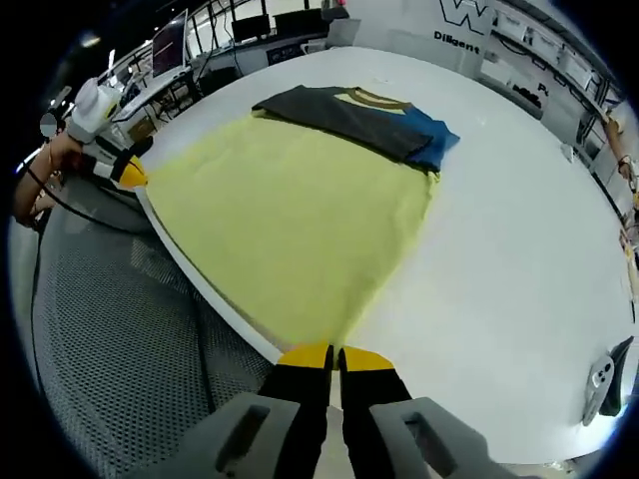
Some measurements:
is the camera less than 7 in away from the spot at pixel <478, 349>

yes

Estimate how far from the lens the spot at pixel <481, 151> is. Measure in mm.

Looks like 269 mm.

